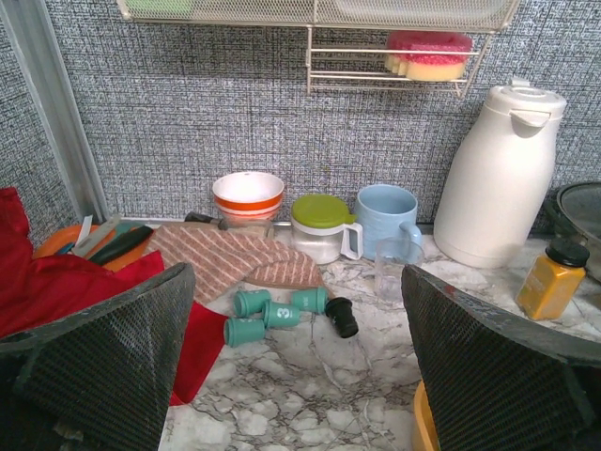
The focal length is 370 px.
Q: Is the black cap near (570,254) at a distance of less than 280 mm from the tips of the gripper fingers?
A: no
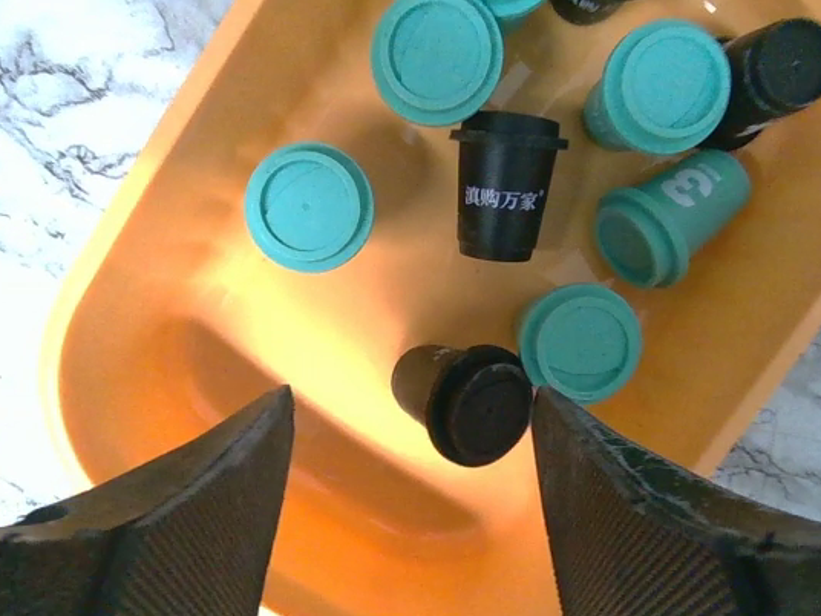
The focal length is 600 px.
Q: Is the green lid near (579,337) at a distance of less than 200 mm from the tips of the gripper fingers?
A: yes
